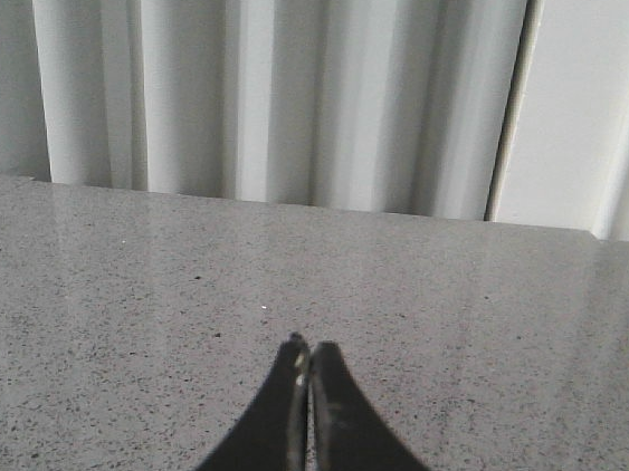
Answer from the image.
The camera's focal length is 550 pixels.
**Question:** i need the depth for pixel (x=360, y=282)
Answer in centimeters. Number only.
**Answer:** 49.3

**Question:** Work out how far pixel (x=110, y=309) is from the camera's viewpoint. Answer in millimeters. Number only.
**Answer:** 423

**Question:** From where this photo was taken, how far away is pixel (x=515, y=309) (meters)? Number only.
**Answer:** 0.470

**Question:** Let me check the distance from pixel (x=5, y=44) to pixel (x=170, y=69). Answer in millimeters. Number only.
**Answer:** 205

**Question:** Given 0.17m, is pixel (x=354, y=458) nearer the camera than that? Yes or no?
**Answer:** Yes

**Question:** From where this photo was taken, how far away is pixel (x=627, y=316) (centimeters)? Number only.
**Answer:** 47.4

